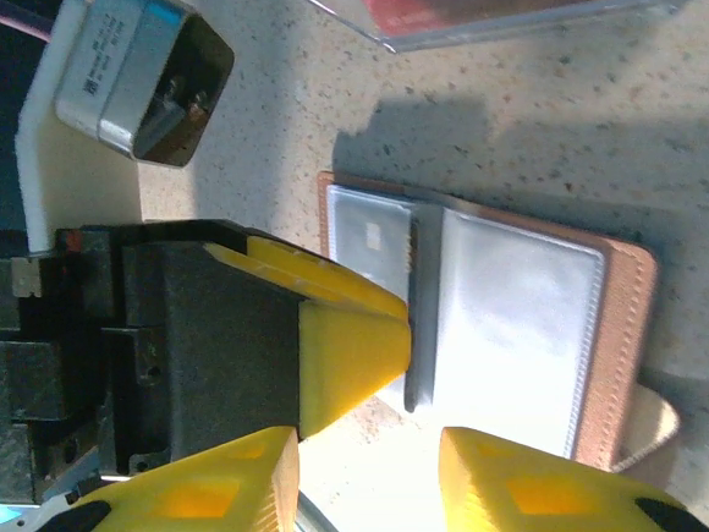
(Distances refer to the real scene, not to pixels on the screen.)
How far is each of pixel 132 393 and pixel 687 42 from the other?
0.16 m

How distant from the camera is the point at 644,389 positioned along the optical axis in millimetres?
131

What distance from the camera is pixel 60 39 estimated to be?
4.94 inches

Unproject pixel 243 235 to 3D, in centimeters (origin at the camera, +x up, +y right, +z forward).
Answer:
(1.1, -3.9, 16.8)

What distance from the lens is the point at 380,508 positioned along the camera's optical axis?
0.27m

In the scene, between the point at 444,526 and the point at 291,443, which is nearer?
the point at 291,443

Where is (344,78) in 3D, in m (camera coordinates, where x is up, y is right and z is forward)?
(0.083, -0.005, 0.213)

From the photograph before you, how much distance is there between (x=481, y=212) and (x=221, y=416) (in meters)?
0.10

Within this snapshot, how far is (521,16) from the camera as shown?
14.0cm

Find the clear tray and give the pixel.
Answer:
(335, 1)

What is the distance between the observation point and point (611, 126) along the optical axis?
5.01 inches

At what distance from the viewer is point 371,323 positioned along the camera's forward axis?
0.409 ft

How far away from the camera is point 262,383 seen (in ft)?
0.38

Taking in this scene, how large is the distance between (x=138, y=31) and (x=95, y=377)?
0.09m

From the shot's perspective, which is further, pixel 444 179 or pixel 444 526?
pixel 444 526

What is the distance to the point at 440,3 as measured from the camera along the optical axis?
0.508ft

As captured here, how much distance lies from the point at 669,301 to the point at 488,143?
0.239 feet

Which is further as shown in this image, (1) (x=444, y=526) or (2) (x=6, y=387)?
(1) (x=444, y=526)
